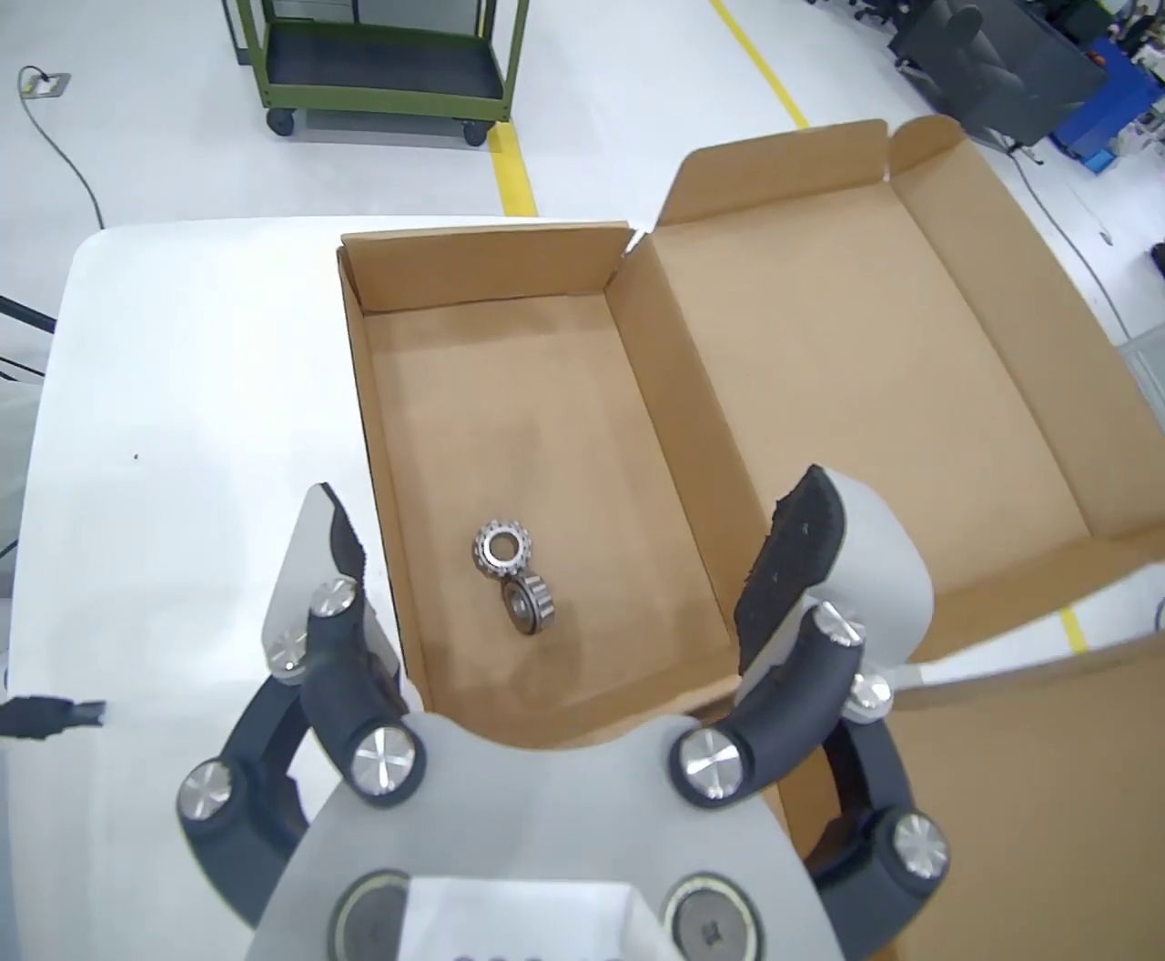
If this photo were printed on thin paper and viewed from the front, which side would the green cart be on, left or right? -> Left
Would the green cart mostly fit inside a crop of the image's left half? -> Yes
